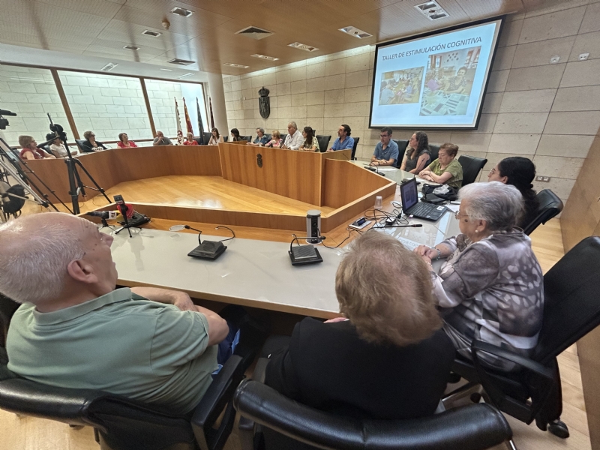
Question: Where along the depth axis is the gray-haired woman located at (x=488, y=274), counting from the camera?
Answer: 1143 millimetres

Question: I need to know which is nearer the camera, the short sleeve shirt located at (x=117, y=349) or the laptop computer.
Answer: The short sleeve shirt

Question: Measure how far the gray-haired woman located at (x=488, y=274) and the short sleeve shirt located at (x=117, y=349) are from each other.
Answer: 1300 millimetres

